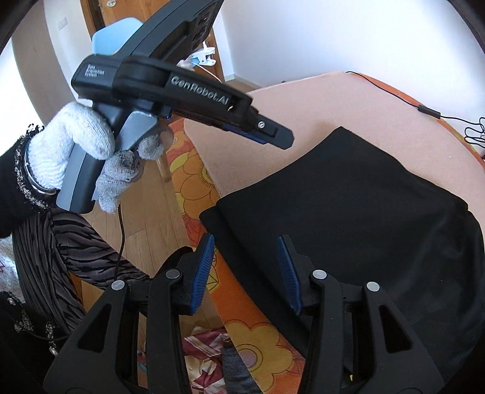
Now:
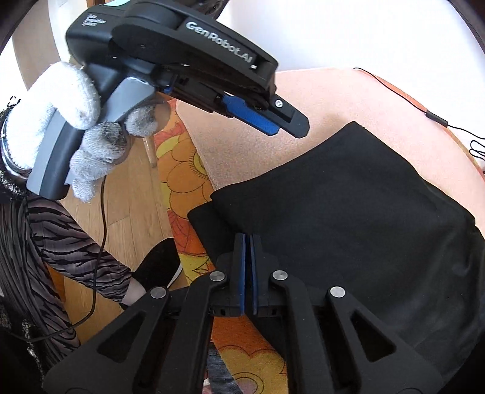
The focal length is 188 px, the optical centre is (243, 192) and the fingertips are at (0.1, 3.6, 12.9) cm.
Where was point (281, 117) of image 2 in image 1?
[266, 134]
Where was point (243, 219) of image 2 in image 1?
[246, 219]
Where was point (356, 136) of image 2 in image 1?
[344, 140]
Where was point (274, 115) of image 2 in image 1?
[260, 134]
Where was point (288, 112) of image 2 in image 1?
[271, 130]
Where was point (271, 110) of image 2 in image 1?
[256, 130]
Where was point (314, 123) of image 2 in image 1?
[304, 132]
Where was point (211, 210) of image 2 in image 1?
[218, 213]
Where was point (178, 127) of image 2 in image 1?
[186, 145]
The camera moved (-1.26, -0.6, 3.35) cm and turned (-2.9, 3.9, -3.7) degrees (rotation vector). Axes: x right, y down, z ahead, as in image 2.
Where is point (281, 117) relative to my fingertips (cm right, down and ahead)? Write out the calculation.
Same point in image 1: (266, 134)
Lens distortion: small
Without the rotation = (266, 134) rotated by (2.9, -3.9, 3.7) degrees = (257, 125)
Parallax in x = 257 − 281 = -24 px
Pixels from centre = 257 − 243 = 14 px
Depth = (focal length × move right − pixels from centre × move ahead) ÷ parallax = (188 × (-1.26) − 14 × 3.35) ÷ (-24) = (-236.88 − 46.9) ÷ (-24) = -283.78 ÷ (-24) = 11.8 cm
Right of the camera ≈ 2.6 cm
Down from the camera ≈ -5.1 cm
Offset = (right, down, depth) − fingertips = (2.6, -5.1, 11.8) − (0.1, 3.6, 12.9) = (2.5, -8.7, -1.1) cm
If I closed now, would that point be between the fingertips? no
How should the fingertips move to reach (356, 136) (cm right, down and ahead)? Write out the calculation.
Same point in image 1: (344, 140)
Lens distortion: too large to triangulate
Depth by eye ≈ 17.7 cm
Right of the camera ≈ 12.8 cm
Down from the camera ≈ -6.3 cm
Offset = (right, down, depth) − fingertips = (12.8, -6.3, 17.7) − (0.1, 3.6, 12.9) = (12.7, -9.9, 4.8) cm
If I closed now, would that point be between the fingertips? no
